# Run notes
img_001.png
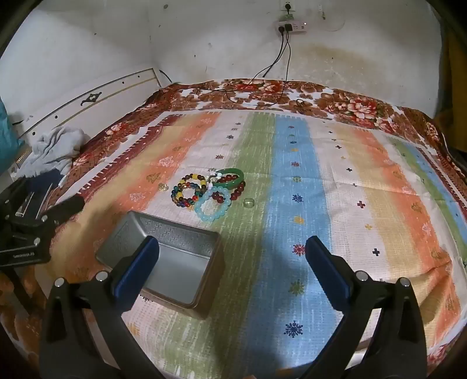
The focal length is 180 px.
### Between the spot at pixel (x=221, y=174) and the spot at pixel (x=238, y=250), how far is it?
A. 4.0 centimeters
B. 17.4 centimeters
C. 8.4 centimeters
B

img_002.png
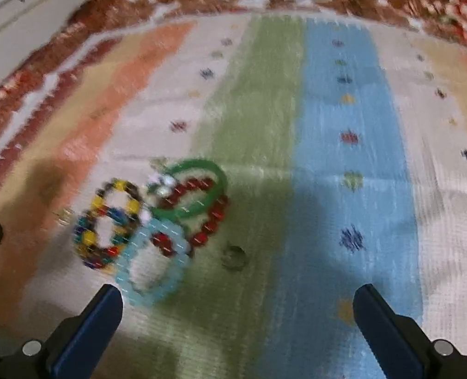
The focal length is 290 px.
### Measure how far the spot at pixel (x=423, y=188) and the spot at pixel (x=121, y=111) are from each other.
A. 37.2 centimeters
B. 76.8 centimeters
A

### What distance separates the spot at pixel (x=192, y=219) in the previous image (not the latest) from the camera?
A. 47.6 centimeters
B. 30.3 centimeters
B

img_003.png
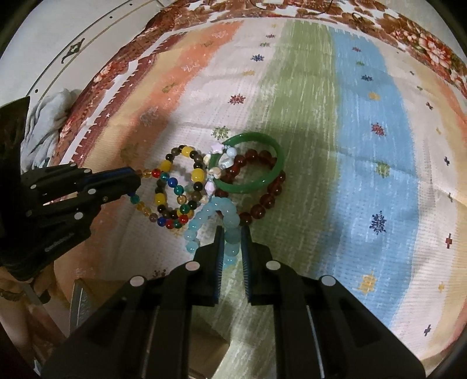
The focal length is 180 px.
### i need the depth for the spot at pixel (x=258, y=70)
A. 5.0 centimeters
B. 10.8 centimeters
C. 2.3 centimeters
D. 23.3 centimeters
D

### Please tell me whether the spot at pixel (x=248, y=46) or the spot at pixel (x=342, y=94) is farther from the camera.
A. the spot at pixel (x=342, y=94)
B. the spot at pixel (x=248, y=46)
B

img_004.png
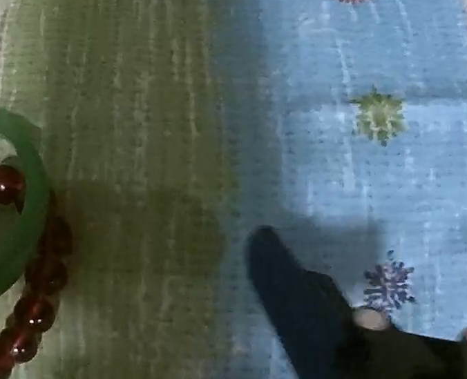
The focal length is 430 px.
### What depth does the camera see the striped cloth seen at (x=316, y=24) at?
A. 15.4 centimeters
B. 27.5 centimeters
A

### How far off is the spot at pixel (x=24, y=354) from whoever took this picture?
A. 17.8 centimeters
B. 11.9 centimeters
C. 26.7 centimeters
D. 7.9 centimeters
B

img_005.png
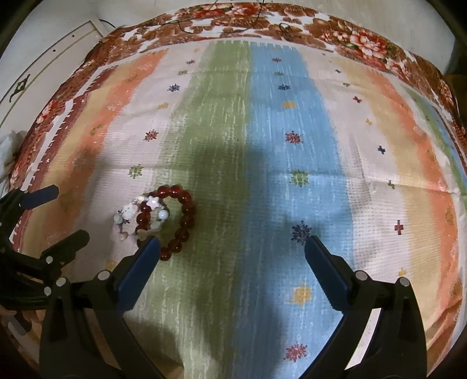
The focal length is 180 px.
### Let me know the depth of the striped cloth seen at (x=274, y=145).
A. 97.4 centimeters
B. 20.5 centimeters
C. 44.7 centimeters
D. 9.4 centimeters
B

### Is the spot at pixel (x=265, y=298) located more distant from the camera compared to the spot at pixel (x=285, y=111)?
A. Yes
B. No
B

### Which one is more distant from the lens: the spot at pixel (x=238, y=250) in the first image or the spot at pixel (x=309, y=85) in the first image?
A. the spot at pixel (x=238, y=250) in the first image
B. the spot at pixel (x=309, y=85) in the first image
B

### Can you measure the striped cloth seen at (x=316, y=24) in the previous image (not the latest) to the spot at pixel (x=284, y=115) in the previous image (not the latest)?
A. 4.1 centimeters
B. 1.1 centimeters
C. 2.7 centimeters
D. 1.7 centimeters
A

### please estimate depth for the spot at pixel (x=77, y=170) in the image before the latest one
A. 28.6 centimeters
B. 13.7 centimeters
B

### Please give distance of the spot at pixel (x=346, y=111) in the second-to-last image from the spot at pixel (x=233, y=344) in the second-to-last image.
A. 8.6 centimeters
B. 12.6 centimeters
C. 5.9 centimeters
A

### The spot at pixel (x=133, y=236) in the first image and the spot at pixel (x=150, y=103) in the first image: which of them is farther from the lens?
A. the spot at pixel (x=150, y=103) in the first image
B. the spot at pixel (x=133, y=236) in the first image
A

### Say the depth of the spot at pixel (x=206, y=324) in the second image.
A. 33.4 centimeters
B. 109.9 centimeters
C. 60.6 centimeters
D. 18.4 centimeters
D

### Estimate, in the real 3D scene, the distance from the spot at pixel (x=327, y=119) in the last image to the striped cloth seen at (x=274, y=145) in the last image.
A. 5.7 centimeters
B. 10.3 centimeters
B

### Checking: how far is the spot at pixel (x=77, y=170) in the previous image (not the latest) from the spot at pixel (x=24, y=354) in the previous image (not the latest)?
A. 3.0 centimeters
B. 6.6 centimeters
B

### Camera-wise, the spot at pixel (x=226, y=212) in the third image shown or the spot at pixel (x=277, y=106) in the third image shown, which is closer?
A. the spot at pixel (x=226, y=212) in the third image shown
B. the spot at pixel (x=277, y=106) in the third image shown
A

